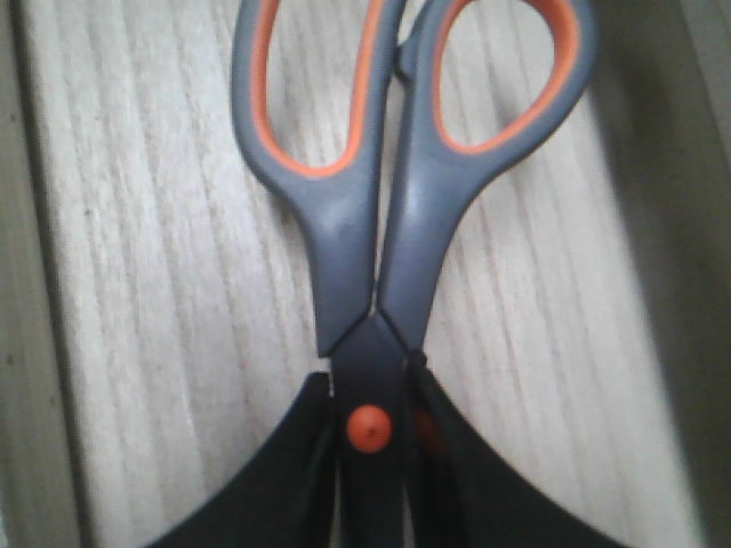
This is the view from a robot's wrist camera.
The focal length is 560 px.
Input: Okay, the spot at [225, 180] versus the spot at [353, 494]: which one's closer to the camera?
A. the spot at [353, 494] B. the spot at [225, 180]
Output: A.
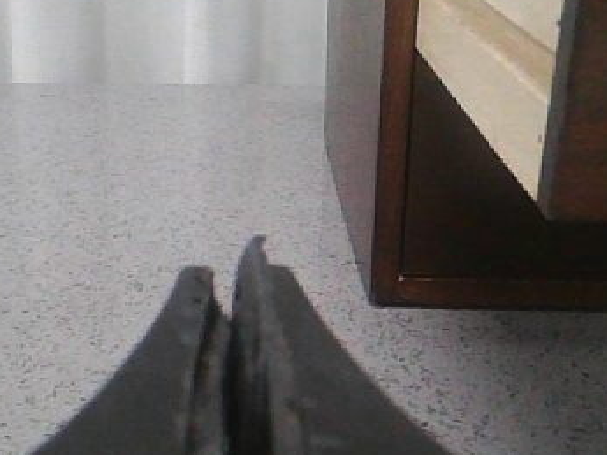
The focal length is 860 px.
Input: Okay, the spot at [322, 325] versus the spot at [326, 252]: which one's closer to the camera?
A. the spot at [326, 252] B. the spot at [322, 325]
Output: B.
